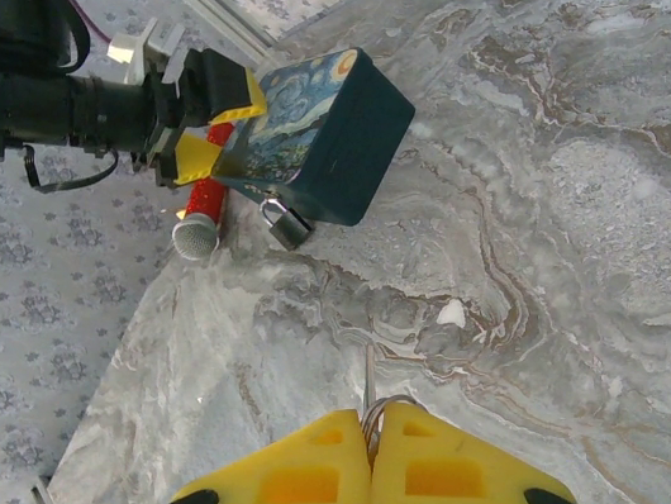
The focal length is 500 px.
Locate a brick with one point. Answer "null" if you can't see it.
null
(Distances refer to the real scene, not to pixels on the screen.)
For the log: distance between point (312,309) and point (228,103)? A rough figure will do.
Approx. 180 mm
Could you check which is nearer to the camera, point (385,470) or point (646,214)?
Point (385,470)
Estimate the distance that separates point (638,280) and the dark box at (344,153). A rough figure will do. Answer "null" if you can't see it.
Approx. 232 mm
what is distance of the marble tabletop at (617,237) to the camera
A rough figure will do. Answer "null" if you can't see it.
Approx. 248 mm
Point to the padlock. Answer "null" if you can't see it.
(285,222)
